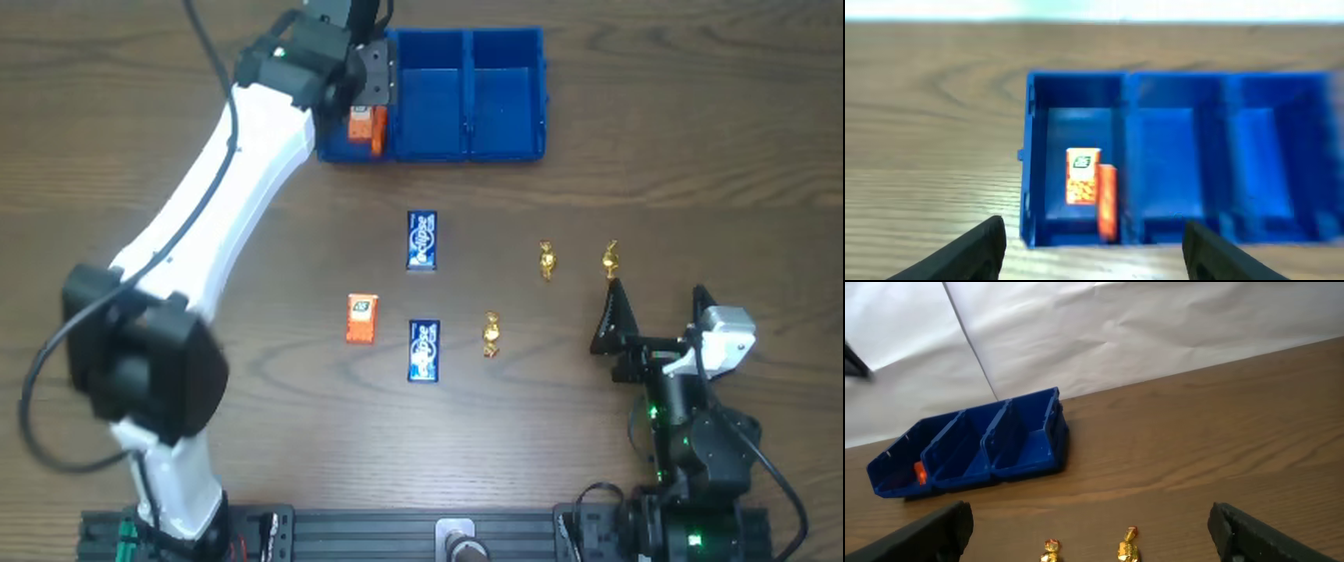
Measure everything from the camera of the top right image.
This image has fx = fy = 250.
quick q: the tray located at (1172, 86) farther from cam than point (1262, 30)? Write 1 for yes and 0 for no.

0

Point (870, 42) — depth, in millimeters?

325 mm.

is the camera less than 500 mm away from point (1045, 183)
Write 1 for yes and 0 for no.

1

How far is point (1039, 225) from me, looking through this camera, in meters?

0.25 m.

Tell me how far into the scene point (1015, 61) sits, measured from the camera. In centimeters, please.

33 cm.

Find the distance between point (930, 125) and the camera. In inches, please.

12 in.

